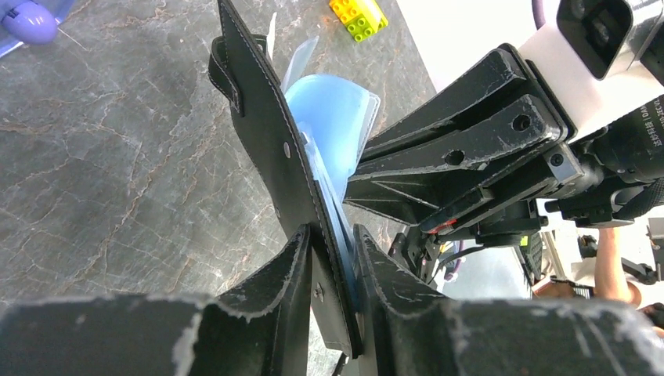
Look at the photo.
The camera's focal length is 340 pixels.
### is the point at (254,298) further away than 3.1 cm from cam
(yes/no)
Yes

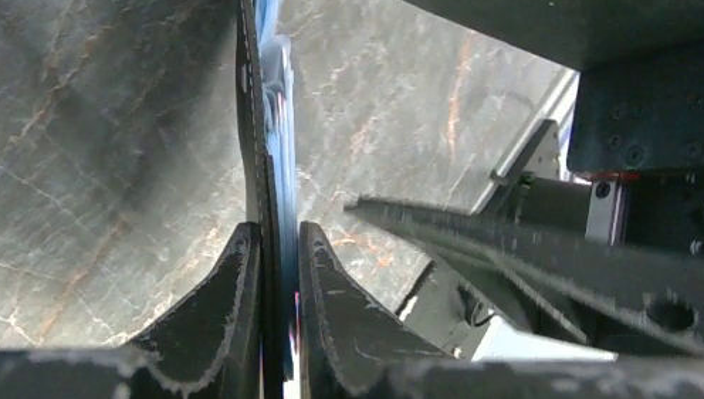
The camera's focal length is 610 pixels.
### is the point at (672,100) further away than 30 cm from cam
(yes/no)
No

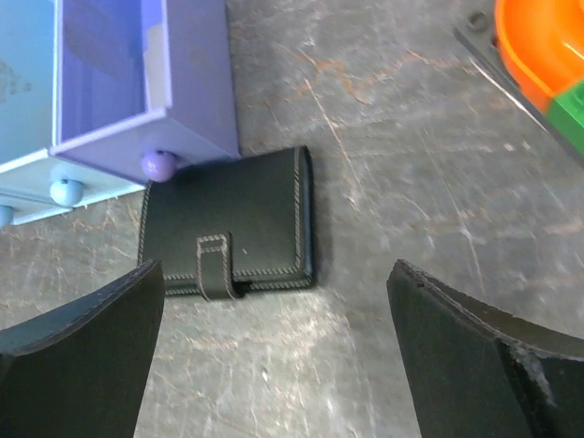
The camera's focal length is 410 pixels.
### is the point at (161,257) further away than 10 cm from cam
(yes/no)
Yes

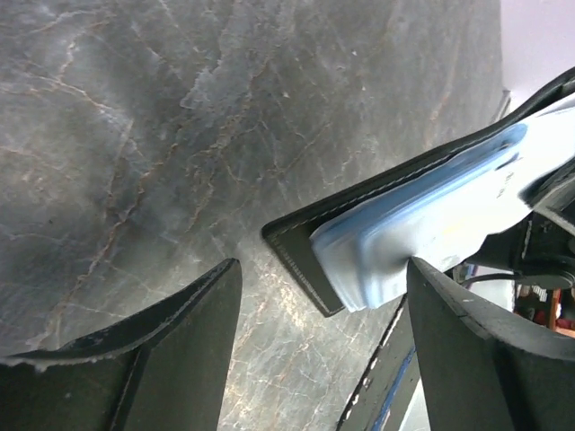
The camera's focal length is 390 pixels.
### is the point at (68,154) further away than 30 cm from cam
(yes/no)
No

